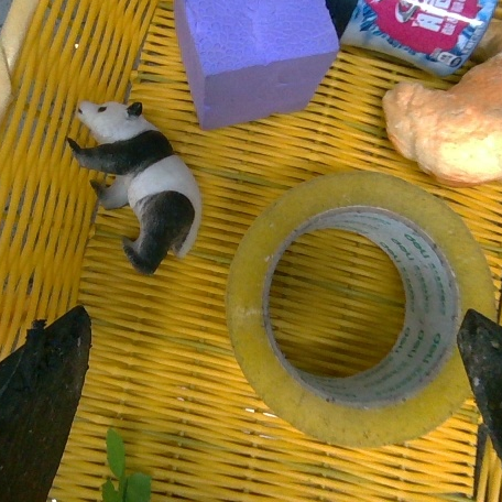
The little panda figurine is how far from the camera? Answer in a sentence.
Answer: Looking through the camera, the little panda figurine is about 0.192 metres away.
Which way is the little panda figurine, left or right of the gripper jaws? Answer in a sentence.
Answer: To grasp the little panda figurine, the jaws have to slide left.
